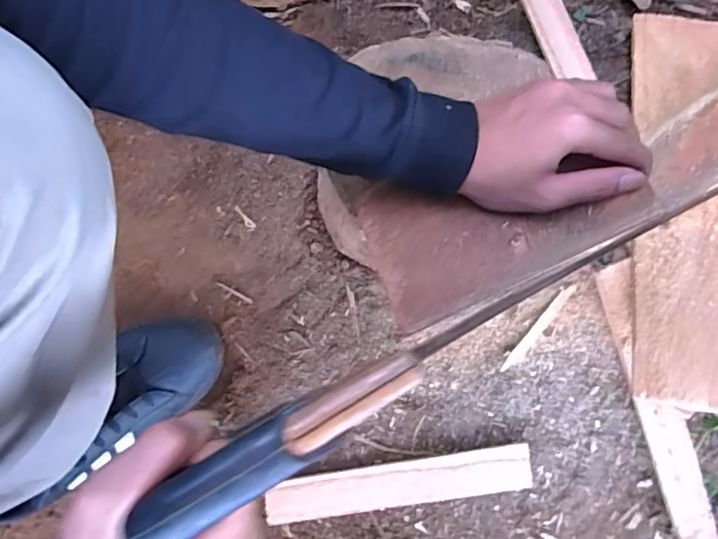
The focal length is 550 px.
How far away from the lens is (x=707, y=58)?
531 mm

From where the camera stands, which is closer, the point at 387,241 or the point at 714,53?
the point at 387,241

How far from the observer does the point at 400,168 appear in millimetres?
348

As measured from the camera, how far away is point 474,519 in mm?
515

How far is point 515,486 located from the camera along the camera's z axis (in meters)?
0.49

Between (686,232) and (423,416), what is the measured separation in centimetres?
29.3

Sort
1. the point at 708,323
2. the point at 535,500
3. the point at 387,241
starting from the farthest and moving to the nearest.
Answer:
the point at 535,500 → the point at 708,323 → the point at 387,241

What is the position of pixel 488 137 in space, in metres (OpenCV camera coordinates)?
(0.082, -0.083, 0.340)

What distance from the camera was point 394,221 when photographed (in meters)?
0.39

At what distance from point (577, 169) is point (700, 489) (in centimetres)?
35.4

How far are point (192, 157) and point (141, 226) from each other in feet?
0.31

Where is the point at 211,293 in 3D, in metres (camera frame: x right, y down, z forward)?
(-0.149, 0.024, 0.579)

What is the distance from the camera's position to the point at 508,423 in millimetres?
510

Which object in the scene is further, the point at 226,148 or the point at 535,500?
the point at 226,148

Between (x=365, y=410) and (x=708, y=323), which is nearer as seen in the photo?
(x=365, y=410)

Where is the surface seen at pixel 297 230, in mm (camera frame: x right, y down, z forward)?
(-60, -39, 559)

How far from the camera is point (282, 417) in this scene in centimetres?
25.8

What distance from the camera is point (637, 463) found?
51.1cm

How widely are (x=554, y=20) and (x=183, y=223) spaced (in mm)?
445

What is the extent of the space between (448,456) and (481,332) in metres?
0.12

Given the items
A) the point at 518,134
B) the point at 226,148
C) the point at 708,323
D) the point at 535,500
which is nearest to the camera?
the point at 518,134

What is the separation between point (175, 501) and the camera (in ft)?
0.81

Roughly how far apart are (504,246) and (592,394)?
0.737 feet
